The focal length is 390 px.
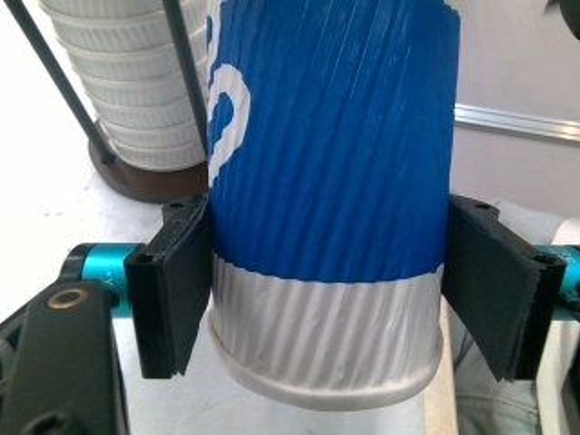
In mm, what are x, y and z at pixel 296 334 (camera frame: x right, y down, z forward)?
(1, 21, 69)

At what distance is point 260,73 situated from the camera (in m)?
0.067

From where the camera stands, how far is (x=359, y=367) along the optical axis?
0.229 feet

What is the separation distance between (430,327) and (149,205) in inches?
7.32

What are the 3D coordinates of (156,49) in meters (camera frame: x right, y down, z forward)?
(-0.056, -0.071, 0.166)

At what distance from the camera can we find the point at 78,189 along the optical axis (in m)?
0.234

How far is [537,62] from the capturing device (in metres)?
1.121

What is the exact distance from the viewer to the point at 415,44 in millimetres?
65

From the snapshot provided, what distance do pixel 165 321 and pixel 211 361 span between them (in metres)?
0.122

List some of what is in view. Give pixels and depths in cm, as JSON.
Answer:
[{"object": "blue-and-white ribbed paper cup", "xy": [327, 182], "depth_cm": 6.6}]

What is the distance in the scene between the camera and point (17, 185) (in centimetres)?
23.6

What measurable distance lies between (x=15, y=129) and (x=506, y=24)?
4.501 ft

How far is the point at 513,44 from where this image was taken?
1156mm

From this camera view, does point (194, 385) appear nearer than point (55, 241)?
Yes

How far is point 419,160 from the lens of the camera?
6.9 centimetres

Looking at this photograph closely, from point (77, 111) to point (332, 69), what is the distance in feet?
0.587

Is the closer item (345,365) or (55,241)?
(345,365)

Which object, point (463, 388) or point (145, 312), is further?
point (463, 388)
